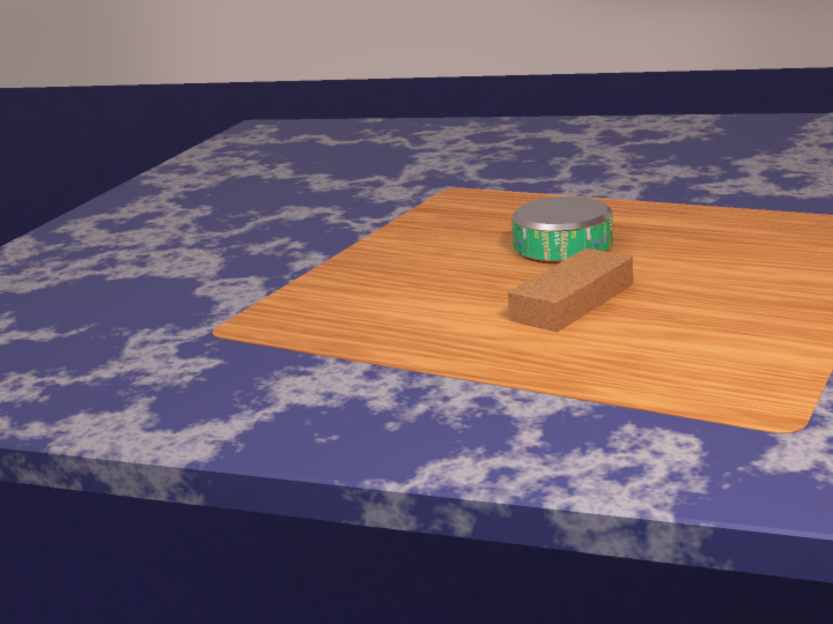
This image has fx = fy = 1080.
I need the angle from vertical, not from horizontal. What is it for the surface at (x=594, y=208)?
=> 90°.
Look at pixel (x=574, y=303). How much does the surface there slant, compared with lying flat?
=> 90°.
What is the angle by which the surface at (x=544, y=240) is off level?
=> 90°.
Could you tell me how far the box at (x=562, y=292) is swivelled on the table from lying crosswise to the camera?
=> 49°.
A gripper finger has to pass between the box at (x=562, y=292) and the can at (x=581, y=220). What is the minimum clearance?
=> 0.027 metres.
